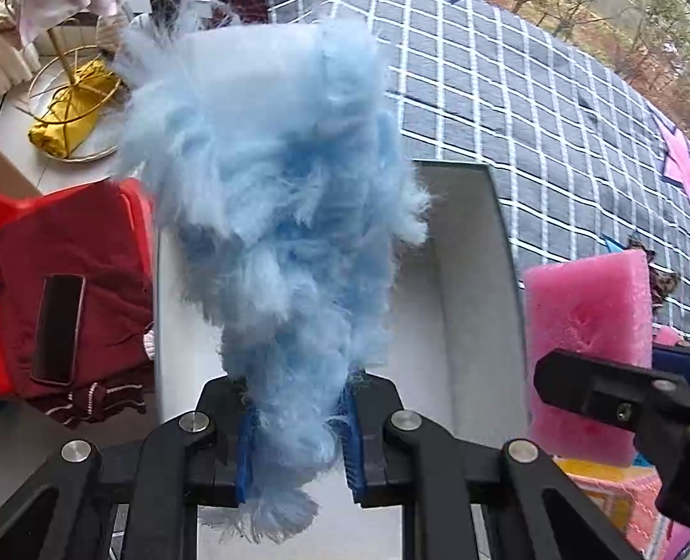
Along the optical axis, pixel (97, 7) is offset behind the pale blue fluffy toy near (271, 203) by 39.0 centimetres.
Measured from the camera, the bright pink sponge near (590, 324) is 10.6 centimetres away.
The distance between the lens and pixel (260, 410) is 8.1 centimetres.
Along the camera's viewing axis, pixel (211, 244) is 6.6 centimetres out.
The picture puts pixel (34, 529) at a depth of 4.2 centimetres.
